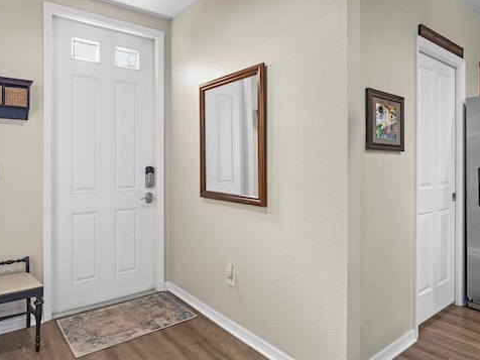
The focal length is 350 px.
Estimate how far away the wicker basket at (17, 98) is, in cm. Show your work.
Endpoints: (4, 97), (28, 97)
True size ≈ 17.1 cm
Size in the image = 28 - 4 = 24 px
Distance from the camera = focal length * true size / size in the image = 350 * 17.1 / 24 = 249.4 cm
